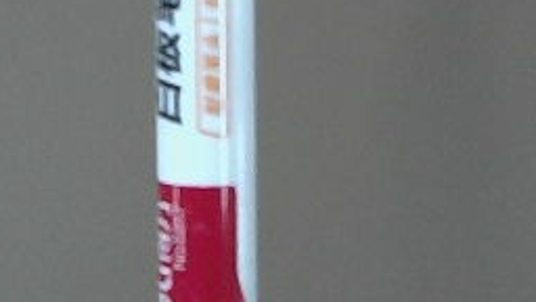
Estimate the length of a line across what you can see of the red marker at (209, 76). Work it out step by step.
Physical size ≈ 1.3 cm
Edge pixels: (157, 77), (253, 76)
Size in the image = √((253 − 157)² + (77 − 76)²) = 96 px
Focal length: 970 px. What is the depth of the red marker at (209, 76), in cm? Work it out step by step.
Distance from the camera = focal length × physical size / size in the image = 970 × 1.3 / 96 = 13.1 cm
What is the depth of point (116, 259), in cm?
36.9
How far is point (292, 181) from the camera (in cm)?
34.3
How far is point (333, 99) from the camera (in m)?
0.33
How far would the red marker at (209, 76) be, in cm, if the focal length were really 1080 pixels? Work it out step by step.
Distance from the camera = focal length × physical size / size in the image = 1080 × 1.3 / 96 = 14.6 cm
